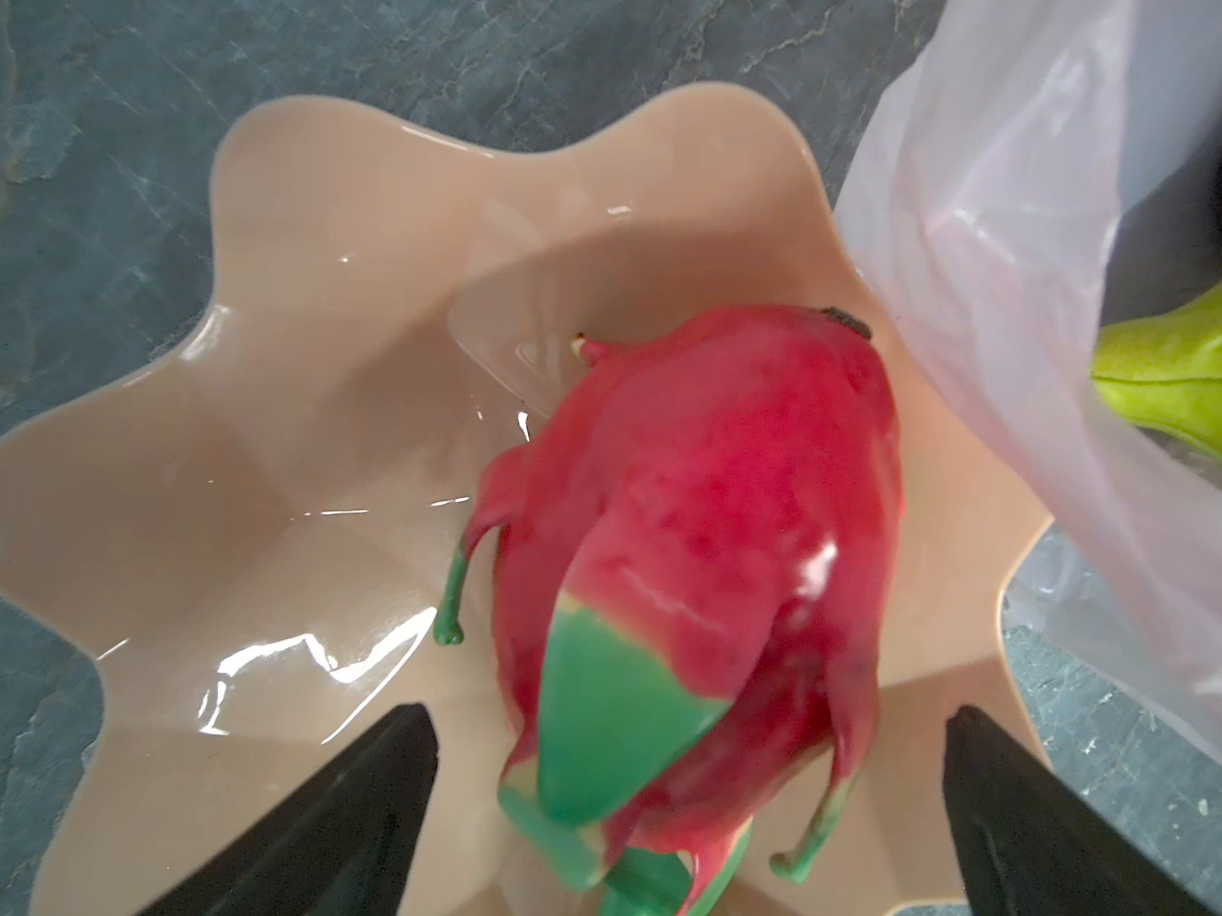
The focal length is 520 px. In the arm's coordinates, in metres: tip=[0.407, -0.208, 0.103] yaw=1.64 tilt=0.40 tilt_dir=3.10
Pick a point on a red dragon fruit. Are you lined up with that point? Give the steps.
Red dragon fruit: pixel (696, 542)
Where the gripper would land: (679, 743)
Gap right in the image ≈ 0.003 m
Gap up in the image ≈ 0.038 m
Image right, in the arm's axes = (cos(yaw), sin(yaw)) = (cos(1.64), sin(1.64)) = (-0.069, 0.998)
Image up, in the arm's axes = (-sin(yaw), cos(yaw)) = (-0.998, -0.069)
Move = gap right · image right + gap up · image up = 0.003 · (-0.069, 0.998) + 0.038 · (-0.998, -0.069) = (-0.038, 0.000) m
New position = tip + move = (0.407, -0.208) + (-0.038, 0.000) = (0.369, -0.208) m
Distance to move = √((-0.038)² + 0.000²) = 0.038 m
Lined up (within 0.02 m)? 0.038 ≥ 0.02, so no
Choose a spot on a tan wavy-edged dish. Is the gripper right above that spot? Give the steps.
Tan wavy-edged dish: pixel (294, 397)
Where the gripper would land: (679, 743)
Gap right in the image ≈ -0.099 m
Gap up in the image ≈ 0.060 m
Image right, in the arm's axes = (cos(yaw), sin(yaw)) = (cos(1.64), sin(1.64)) = (-0.069, 0.998)
Image up, in the arm's axes = (-sin(yaw), cos(yaw)) = (-0.998, -0.069)
Move = gap right · image right + gap up · image up = -0.099 · (-0.069, 0.998) + 0.060 · (-0.998, -0.069) = (-0.053, -0.103) m
New position = tip + move = (0.407, -0.208) + (-0.053, -0.103) = (0.354, -0.311) m
Distance to move = √((-0.053)² + (-0.103)²) = 0.116 m
Lined up (within 0.02 m)? 0.116 ≥ 0.02, so no
